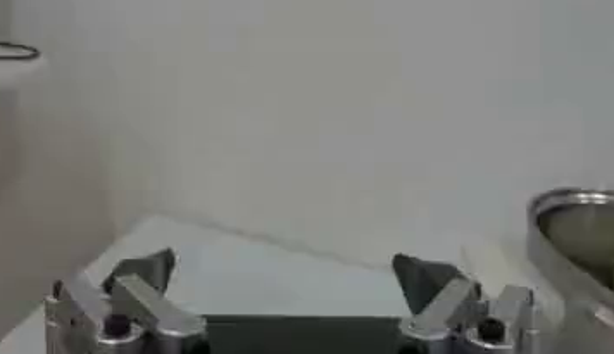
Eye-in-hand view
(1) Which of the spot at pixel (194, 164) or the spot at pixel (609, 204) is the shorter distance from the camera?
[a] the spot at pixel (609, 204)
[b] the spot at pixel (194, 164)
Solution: a
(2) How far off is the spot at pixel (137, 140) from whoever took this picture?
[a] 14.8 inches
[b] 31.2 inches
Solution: b
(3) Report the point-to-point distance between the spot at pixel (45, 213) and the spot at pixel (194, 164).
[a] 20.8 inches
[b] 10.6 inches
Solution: b
